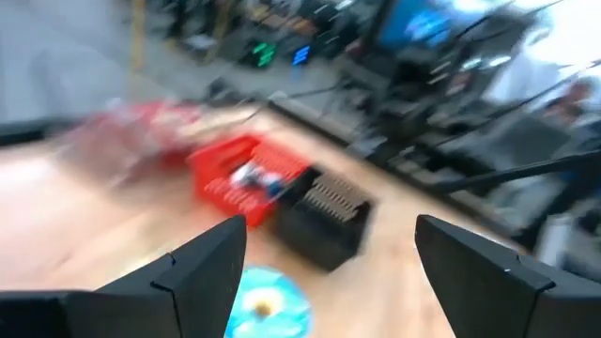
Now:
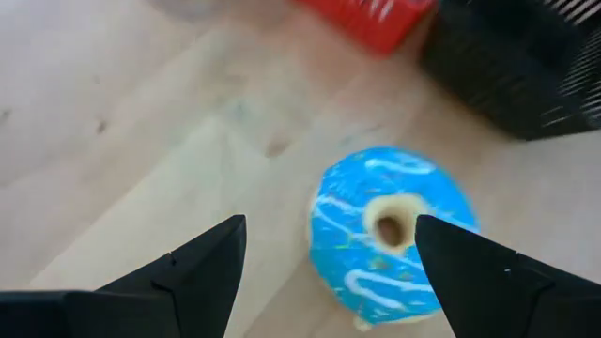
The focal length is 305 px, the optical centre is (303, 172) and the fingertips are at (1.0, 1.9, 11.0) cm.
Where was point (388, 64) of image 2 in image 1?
[254, 234]
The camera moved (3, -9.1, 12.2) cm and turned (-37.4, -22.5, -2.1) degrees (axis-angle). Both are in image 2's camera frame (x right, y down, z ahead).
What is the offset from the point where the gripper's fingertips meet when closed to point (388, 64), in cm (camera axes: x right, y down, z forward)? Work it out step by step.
Match in image 1: (254, 234)
Lens distortion: small
With the camera's turn undone = (254, 234) rotated by (37.4, 22.5, 2.1) degrees = (383, 20)
Shift in y = 20 − 64 = -44 px
Pixels from centre = 20 − 172 = -152 px
Depth = (focal length × move down − pixels from centre × move ahead) / shift = (305 × (-9.1) − (-152) × 12.2) / (-44) = (-2775.5 − (-1854.4)) / (-44) = -921.1 / (-44) = 20.9 cm
Right of the camera = (x − centre x) × depth / focal length = (388 − 303) × 20.9 / 305 = 5.8 cm
Down from the camera = (y − centre y) × depth / focal length = (64 − 172) × 20.9 / 305 = -7.4 cm
Offset = (right, down, depth) − fingertips = (5.8, -7.4, 20.9) − (1.0, 1.9, 11.0) = (4.8, -9.3, 9.9) cm
If I closed now, would that point be between the fingertips? no
